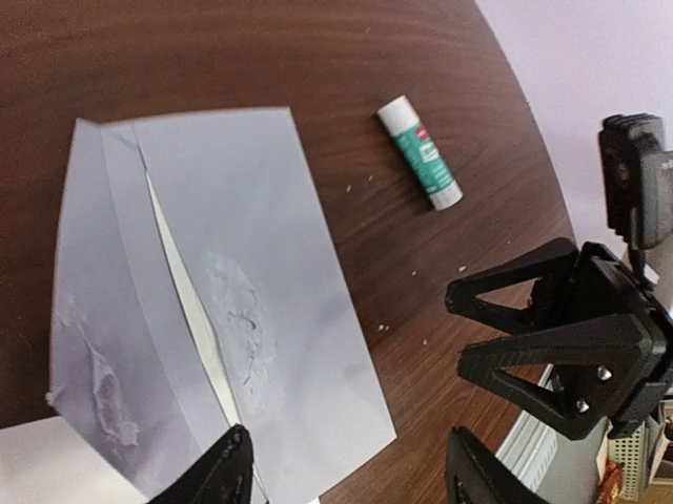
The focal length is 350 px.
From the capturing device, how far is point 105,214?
13.3 centimetres

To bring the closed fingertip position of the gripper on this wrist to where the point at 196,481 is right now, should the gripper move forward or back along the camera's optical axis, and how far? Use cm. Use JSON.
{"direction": "back", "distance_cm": 3.1}

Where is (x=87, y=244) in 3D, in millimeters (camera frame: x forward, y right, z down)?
(127, -113, -8)

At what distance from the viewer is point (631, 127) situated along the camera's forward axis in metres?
0.100

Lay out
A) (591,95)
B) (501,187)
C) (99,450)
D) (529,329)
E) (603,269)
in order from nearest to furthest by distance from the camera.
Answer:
1. (99,450)
2. (603,269)
3. (529,329)
4. (501,187)
5. (591,95)

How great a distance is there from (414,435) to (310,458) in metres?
0.085

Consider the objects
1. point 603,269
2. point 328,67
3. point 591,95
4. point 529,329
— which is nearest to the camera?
point 603,269

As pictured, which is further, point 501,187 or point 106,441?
point 501,187

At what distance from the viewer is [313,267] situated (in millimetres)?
197

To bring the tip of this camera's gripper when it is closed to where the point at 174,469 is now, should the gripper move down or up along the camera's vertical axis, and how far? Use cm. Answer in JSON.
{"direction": "down", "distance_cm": 4.3}

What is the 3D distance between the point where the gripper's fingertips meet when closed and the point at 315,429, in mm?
97

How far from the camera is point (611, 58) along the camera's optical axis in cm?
38.8

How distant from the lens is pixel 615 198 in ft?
0.407

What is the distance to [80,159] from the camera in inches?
5.02

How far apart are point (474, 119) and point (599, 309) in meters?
0.270

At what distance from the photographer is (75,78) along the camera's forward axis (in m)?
0.126

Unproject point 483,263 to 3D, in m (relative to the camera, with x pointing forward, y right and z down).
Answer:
(0.306, 0.125, 0.000)

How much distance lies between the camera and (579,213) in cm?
51.0

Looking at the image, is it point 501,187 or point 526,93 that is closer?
point 501,187

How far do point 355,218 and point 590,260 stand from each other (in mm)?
141

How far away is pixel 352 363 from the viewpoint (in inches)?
7.96

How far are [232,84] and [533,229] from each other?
0.371 meters

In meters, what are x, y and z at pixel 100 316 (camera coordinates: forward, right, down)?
(0.126, -0.105, 0.023)

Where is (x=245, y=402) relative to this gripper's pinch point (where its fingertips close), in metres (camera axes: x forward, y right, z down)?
(0.067, -0.050, 0.015)

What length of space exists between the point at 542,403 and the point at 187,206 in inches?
7.58

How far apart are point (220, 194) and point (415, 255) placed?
14.2cm

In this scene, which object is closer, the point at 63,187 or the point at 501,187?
the point at 63,187
